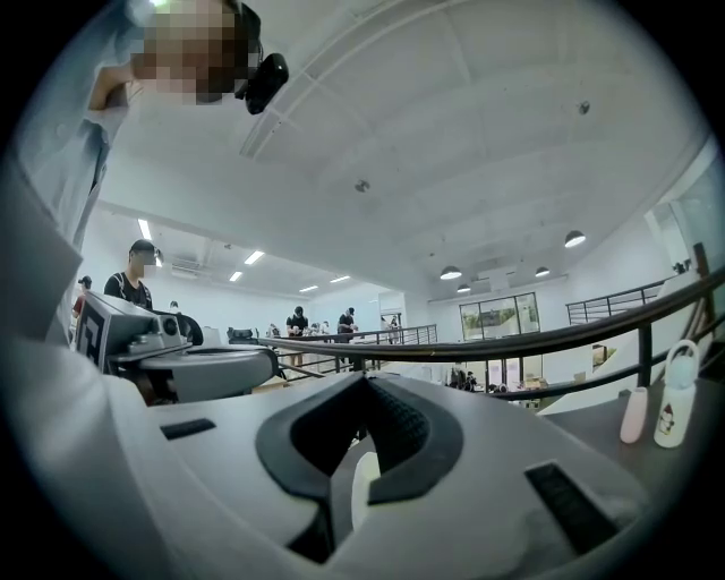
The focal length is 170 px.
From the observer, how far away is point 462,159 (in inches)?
87.54

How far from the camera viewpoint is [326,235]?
301.4 cm

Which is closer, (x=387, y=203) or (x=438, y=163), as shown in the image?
(x=438, y=163)

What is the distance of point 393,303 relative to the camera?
581.1 cm

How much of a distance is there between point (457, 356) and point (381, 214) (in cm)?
359.9

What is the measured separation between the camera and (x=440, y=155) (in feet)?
7.298

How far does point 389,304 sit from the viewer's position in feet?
19.312

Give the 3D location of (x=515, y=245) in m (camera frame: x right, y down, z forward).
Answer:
(4.964, -1.347, 4.389)

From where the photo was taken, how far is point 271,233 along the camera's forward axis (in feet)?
7.447

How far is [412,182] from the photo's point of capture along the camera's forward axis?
2.811 meters

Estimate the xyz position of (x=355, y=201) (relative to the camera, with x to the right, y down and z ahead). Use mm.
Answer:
(-166, -1729, 3238)

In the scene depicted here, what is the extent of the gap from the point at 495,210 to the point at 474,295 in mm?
3872

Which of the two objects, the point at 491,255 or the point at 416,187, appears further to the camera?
the point at 491,255

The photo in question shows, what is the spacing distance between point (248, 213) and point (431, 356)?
262.0 centimetres

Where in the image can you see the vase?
(364, 487)

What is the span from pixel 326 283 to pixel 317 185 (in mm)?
4527

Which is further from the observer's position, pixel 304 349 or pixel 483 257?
pixel 483 257

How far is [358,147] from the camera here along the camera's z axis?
2.123 metres
